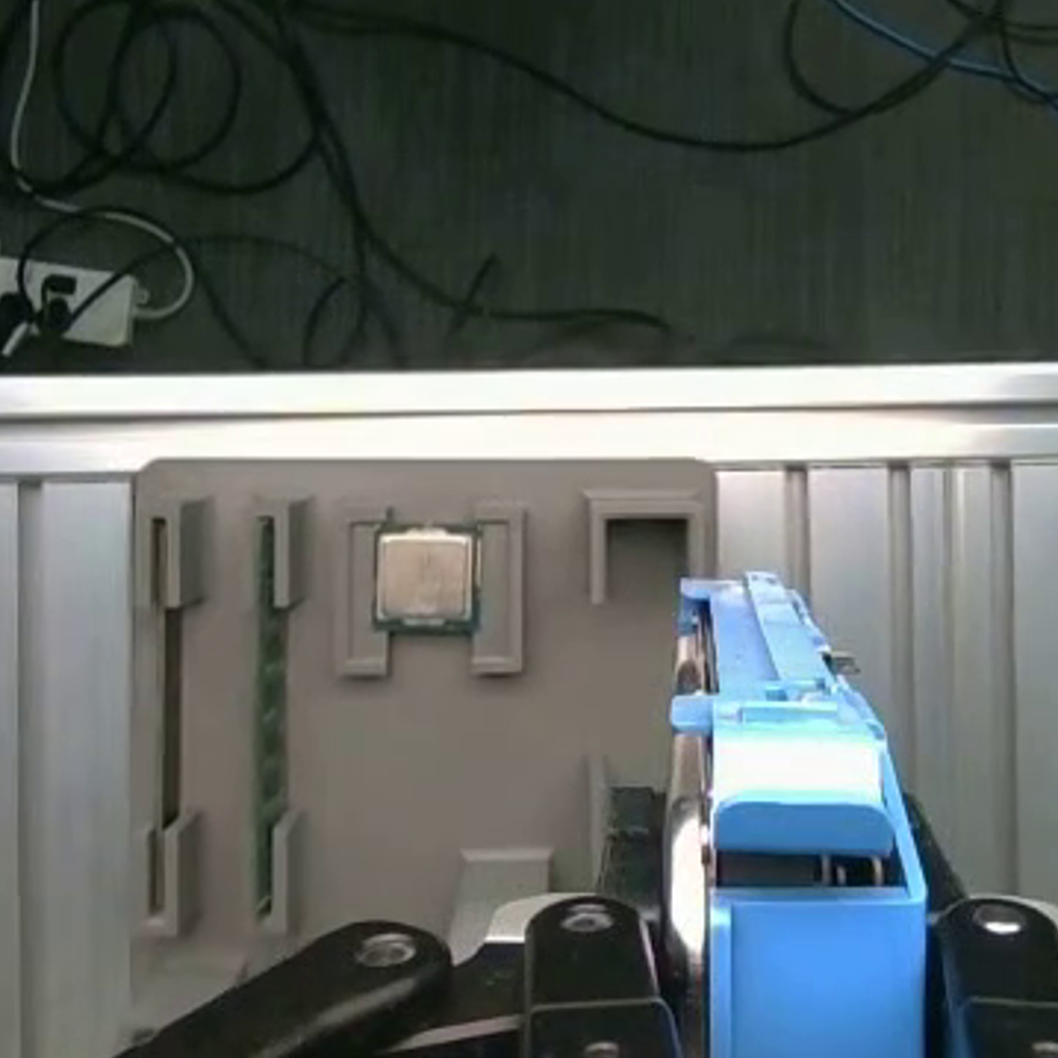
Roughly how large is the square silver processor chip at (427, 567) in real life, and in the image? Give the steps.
Actual span: about 3.5 cm
Edges: (427, 529), (427, 629)
Span in the image = 629 - 529 = 100 px
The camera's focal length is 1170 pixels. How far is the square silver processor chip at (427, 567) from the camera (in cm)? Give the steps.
Distance from the camera = focal length * actual span / span in the image = 1170 * 3.5 / 100 = 41.0 cm
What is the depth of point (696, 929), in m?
0.118
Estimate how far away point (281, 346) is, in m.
1.232
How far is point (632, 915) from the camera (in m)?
0.113
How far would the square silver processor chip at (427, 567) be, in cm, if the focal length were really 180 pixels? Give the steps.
Distance from the camera = focal length * actual span / span in the image = 180 * 3.5 / 100 = 6.3 cm
